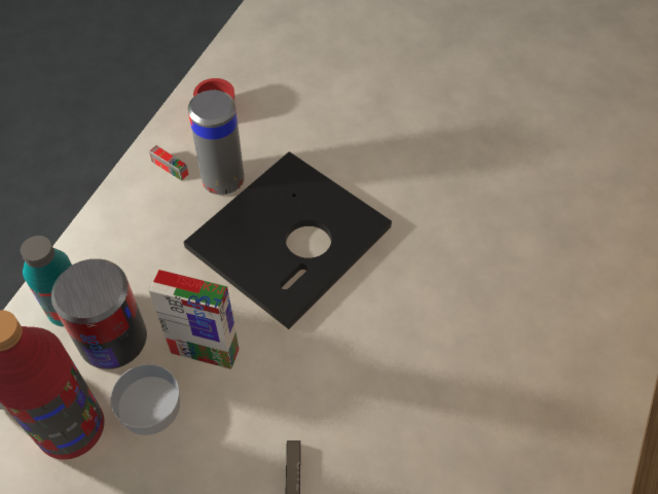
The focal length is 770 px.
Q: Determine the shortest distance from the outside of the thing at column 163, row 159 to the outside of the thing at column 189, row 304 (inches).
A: 8.4
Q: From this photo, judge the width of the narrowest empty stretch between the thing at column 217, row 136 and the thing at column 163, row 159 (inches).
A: 0.7
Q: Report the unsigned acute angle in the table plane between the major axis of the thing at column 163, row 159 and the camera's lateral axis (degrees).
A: 37
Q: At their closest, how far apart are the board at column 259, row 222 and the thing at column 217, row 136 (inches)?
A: 0.4
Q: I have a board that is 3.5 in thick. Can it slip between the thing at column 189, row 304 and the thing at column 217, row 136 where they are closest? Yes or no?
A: yes
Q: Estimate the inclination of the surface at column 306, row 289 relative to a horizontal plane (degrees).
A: 0
